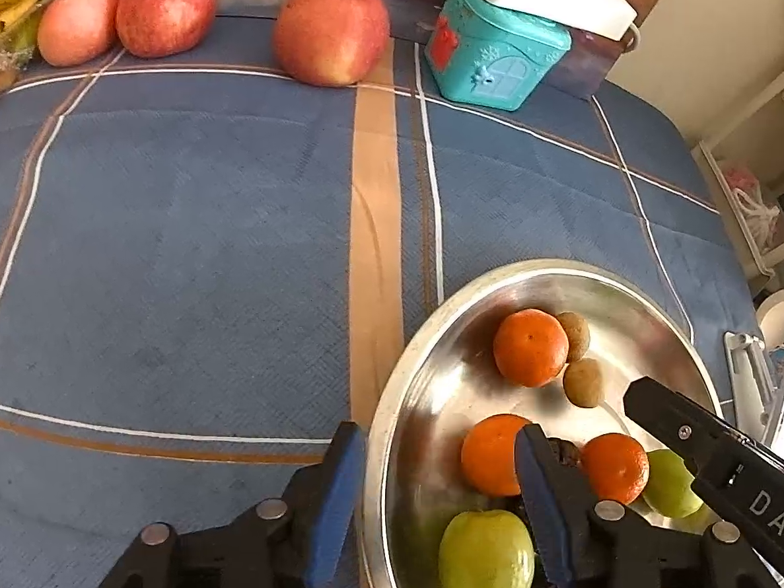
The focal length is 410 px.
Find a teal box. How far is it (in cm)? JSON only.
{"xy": [489, 55], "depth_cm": 22.4}
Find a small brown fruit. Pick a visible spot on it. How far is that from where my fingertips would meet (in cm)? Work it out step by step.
Where the fingertips would meet: pixel (434, 429), depth ≈ 13.1 cm
Small brown fruit: pixel (573, 323), depth ≈ 20.0 cm
Forward = object depth − fingertip depth = 20.0 − 13.1 = 6.9 cm
Right of the fingertips ≈ 7.2 cm
Down from the fingertips ≈ -3.5 cm
Straight-line distance = √(forward² + right² + down²) = √(6.9² + 7.2² + (-3.5)²) = 10.6 cm
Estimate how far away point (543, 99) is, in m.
0.315
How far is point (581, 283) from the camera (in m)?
0.205
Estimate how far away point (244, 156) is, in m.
0.182
